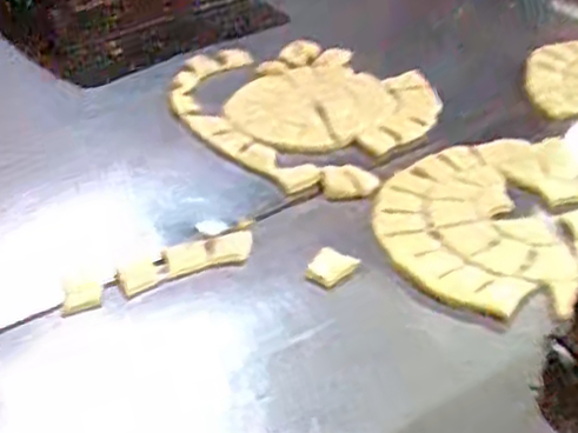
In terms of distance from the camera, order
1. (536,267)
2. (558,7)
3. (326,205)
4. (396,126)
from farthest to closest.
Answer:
(558,7) > (396,126) > (326,205) > (536,267)

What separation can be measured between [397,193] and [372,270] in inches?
5.21

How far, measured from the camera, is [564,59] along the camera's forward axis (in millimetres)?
1222

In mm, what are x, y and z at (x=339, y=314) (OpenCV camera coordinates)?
(47, 92, 755)

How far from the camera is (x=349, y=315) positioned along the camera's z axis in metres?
0.753

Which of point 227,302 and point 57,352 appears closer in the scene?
point 57,352

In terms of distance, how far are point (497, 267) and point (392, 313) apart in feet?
0.422

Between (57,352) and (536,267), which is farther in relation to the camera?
(536,267)

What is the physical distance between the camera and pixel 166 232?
0.855 metres

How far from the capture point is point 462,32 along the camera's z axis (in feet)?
5.675

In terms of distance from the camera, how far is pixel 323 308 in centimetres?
76.1

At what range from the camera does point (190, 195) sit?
2.934 ft

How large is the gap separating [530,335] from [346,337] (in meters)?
0.165

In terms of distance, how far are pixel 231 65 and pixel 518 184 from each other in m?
0.436

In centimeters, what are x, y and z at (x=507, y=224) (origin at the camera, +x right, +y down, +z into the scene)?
(22.9, 0.8, 85.3)

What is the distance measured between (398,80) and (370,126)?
0.144 meters

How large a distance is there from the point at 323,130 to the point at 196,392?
0.436m

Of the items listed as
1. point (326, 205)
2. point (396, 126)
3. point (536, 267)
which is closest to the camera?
point (536, 267)

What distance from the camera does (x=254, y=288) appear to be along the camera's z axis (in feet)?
2.591

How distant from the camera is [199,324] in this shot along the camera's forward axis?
0.751 meters

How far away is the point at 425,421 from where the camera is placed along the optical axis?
2.287 feet

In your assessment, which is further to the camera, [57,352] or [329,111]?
[329,111]

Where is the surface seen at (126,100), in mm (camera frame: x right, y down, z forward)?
(-229, -164, 1135)
